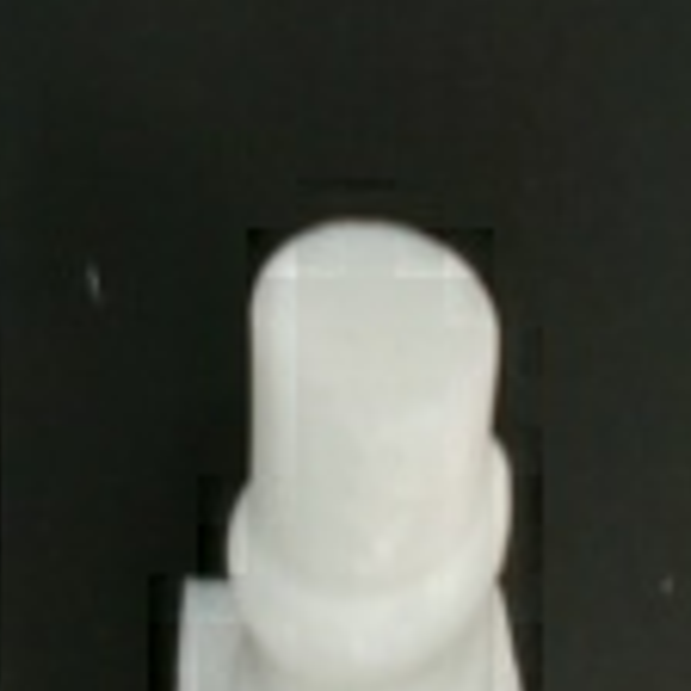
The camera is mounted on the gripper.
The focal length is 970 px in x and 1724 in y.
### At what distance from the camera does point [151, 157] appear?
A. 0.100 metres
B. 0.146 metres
A

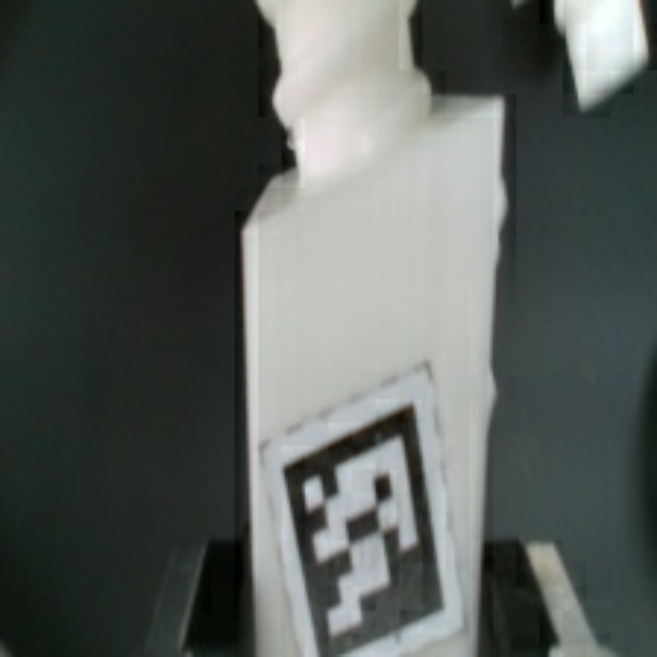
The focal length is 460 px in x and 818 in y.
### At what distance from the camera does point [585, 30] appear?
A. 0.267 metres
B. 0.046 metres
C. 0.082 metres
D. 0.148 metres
D

